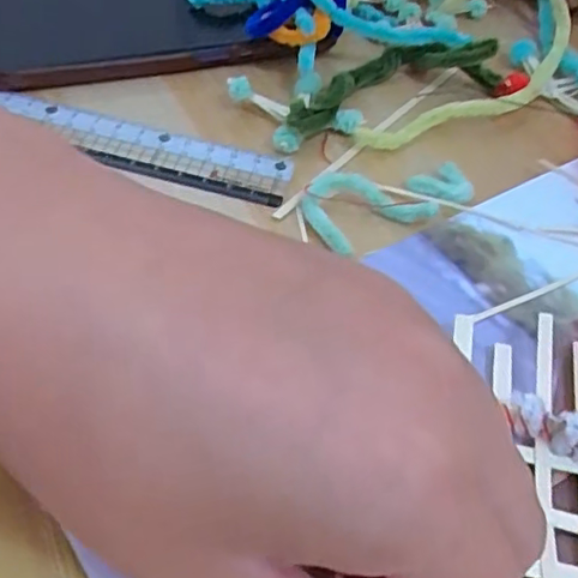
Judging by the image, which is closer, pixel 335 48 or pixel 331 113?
pixel 331 113

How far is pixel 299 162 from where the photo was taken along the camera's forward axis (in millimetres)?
300

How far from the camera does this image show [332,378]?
11.4cm

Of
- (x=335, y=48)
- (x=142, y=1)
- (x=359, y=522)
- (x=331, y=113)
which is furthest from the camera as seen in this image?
(x=142, y=1)

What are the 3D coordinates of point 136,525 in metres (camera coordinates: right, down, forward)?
(-0.026, 0.040, 0.118)

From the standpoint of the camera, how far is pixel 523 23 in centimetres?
39.9

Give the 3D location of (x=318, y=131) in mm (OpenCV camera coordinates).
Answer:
(13, -68, 305)

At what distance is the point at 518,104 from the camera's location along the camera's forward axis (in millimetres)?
328

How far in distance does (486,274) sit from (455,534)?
15.3 cm

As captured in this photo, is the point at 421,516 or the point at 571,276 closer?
the point at 421,516

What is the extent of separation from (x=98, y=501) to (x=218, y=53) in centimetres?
25.9

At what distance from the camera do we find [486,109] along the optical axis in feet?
1.047

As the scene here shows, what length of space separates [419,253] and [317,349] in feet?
0.482

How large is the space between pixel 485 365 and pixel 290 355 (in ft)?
0.439

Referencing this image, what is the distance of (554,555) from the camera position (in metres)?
0.188

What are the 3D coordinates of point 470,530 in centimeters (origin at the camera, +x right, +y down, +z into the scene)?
(3.0, 4.0, 11.8)

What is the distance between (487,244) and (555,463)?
9.1cm

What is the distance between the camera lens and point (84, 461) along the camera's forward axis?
11.5 cm

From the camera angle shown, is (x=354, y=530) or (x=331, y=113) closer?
(x=354, y=530)

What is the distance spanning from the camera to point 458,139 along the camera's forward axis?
0.317 meters

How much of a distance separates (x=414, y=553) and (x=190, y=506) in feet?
0.122

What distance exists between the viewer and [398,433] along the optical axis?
11.4 centimetres

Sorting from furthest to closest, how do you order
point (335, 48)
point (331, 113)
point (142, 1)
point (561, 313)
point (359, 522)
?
point (142, 1) → point (335, 48) → point (331, 113) → point (561, 313) → point (359, 522)
